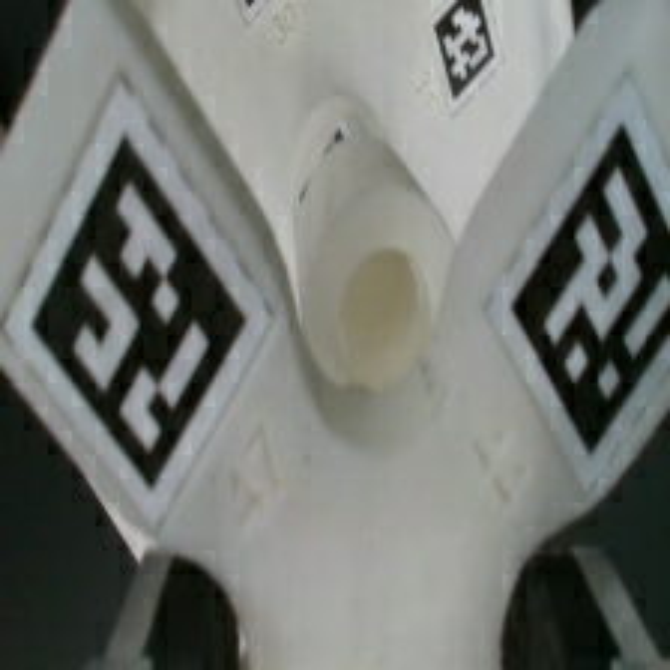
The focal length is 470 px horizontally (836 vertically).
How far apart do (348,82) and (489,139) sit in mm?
65

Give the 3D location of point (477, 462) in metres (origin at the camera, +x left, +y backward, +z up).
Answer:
(-0.021, -0.071, -0.011)

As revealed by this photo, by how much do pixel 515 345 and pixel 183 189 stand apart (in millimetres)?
46

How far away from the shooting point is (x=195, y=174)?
0.058 metres

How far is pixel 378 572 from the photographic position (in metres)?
0.074

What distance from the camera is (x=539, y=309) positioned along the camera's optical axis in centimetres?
6.5

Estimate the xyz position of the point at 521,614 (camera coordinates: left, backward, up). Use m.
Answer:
(-0.030, -0.078, -0.026)

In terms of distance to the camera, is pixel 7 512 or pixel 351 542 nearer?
pixel 351 542

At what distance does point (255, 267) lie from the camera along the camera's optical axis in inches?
2.41

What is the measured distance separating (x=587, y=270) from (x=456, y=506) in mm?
27

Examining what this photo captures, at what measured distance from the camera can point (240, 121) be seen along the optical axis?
19.8 centimetres

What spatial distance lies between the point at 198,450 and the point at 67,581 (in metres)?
0.214

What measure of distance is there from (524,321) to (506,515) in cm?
1.8

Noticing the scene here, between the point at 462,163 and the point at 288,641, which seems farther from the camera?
the point at 462,163

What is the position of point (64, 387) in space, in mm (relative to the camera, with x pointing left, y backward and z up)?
(35, -61, -4)

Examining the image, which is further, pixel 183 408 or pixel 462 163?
pixel 462 163

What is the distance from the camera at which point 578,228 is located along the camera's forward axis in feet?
0.206

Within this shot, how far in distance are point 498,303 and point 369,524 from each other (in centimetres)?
2.7

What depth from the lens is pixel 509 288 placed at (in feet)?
0.210

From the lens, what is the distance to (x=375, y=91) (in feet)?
0.662

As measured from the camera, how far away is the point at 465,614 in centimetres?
7.7
